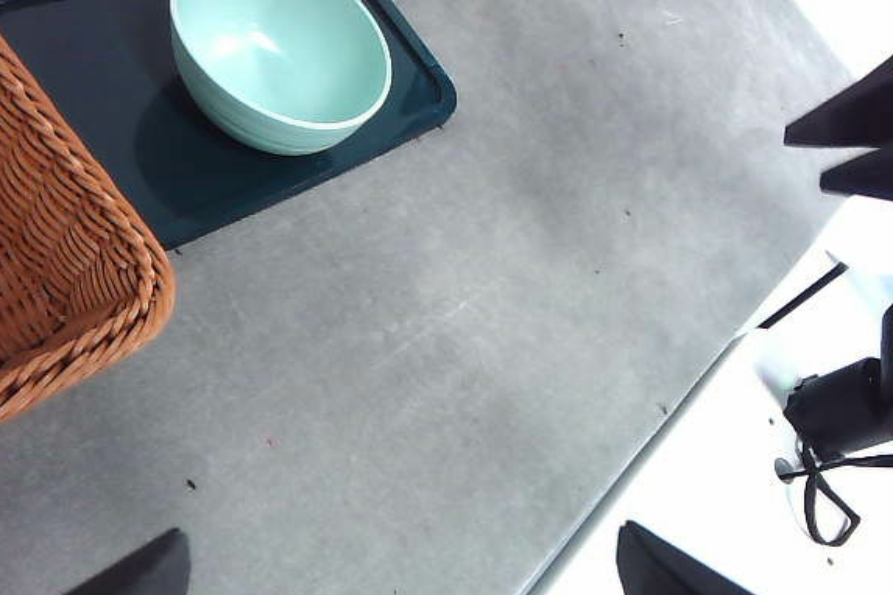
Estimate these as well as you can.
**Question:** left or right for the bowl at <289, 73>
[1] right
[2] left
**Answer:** [2] left

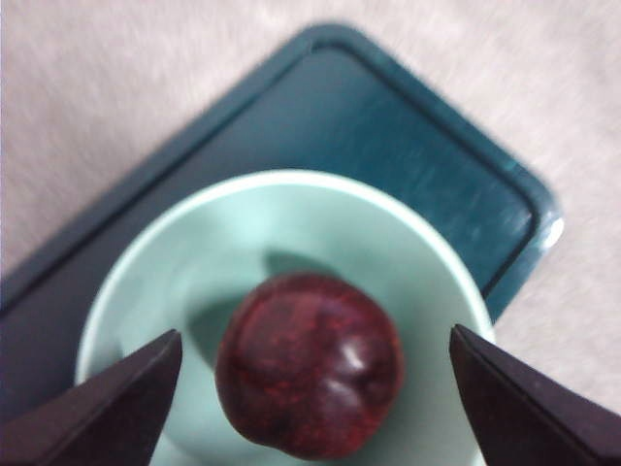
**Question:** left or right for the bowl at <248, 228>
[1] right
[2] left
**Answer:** [2] left

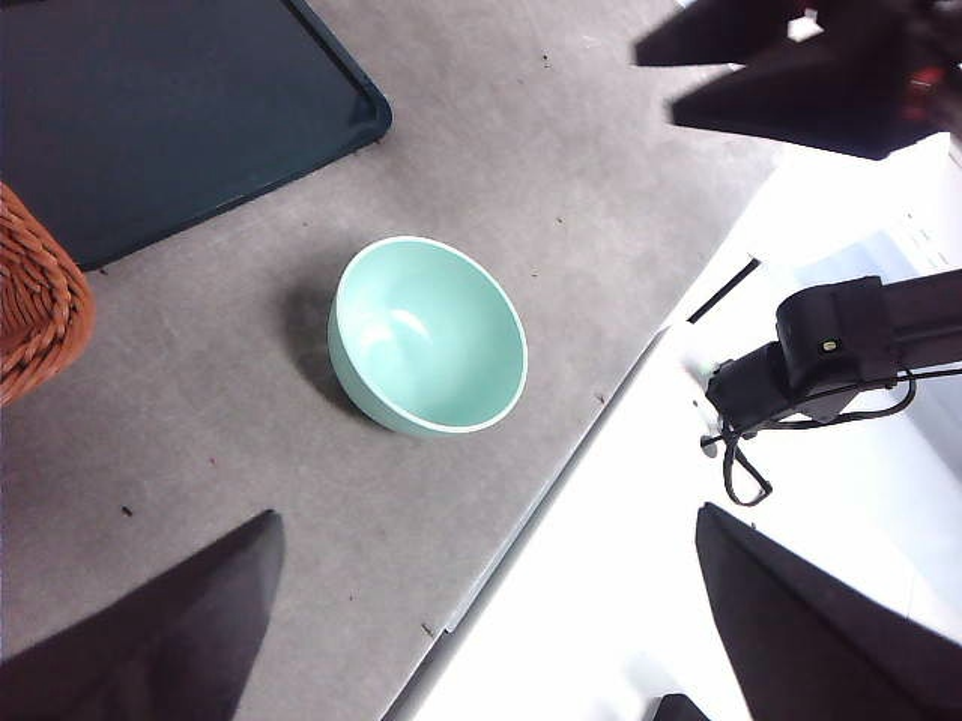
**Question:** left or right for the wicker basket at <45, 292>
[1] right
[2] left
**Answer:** [2] left

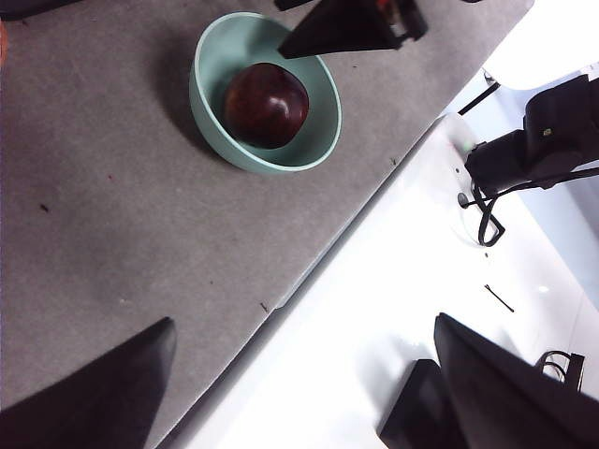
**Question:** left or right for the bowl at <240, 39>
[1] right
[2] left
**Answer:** [2] left

